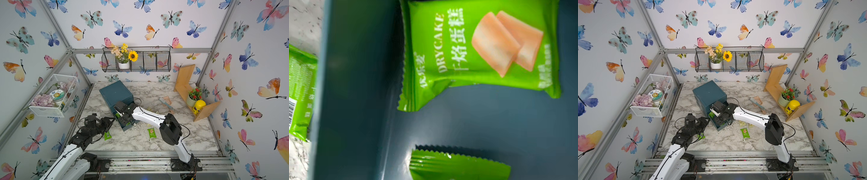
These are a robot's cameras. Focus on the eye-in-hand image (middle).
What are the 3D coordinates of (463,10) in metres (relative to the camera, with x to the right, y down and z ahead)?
(0.014, -0.034, 0.094)

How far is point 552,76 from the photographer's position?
9.0 centimetres

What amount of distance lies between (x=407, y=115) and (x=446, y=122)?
0.074 ft

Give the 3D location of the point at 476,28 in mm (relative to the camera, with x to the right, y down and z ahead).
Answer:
(20, -26, 92)

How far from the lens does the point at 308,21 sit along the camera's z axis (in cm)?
21.0

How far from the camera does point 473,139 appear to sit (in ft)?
0.357

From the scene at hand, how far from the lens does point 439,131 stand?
0.112 meters

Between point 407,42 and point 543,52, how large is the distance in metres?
0.064

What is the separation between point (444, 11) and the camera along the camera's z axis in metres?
0.095

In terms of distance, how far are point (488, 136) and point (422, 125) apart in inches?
1.48

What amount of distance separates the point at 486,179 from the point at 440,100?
46 mm

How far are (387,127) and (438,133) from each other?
3.0cm

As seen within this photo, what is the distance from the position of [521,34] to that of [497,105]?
0.036m

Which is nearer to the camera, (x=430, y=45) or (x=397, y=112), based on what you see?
(x=430, y=45)

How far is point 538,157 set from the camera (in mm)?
103

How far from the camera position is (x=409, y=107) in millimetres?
98

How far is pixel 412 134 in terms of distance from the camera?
0.376ft

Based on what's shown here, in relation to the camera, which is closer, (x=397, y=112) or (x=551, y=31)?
(x=551, y=31)

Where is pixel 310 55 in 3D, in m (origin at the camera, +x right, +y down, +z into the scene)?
(-0.111, -0.029, 0.197)

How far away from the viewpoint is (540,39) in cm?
9.0
